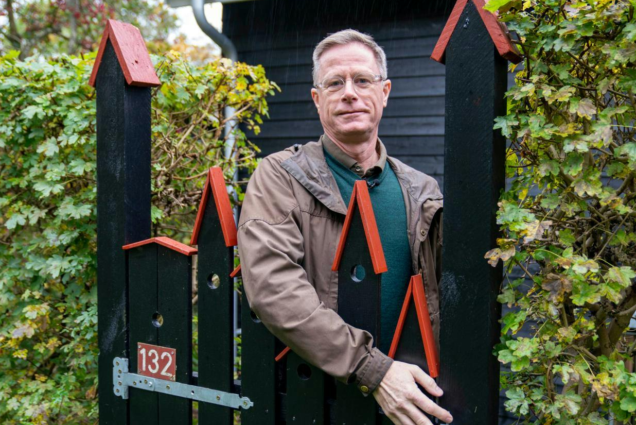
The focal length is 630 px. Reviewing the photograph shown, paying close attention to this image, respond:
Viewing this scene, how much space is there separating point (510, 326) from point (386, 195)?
705 millimetres

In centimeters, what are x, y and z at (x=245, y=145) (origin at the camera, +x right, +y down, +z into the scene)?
(-45, -41, 387)

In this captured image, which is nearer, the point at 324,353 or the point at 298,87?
the point at 324,353

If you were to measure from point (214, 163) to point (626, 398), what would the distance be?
8.15 ft

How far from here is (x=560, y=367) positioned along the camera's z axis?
131cm

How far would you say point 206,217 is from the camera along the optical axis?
6.44 feet

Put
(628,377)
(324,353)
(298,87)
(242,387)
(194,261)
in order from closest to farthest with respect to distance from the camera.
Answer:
(628,377) → (324,353) → (242,387) → (194,261) → (298,87)

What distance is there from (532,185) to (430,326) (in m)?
0.47

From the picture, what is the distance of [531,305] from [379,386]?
0.42 m

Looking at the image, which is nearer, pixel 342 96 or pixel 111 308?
pixel 342 96

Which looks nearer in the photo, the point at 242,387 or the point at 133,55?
the point at 242,387

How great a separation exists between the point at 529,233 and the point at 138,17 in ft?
48.5

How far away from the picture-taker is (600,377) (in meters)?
1.28

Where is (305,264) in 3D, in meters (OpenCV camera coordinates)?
(-0.03, 0.14, 1.74)

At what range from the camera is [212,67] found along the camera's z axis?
10.6ft

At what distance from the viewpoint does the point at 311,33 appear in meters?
5.54

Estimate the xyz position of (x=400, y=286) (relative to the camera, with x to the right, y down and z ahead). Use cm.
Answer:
(25, 22, 185)

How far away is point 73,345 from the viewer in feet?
9.11

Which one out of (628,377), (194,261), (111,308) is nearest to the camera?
(628,377)

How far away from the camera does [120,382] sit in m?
2.19

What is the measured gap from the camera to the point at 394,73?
512cm

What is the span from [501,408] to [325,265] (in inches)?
139

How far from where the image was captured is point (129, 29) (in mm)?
2286
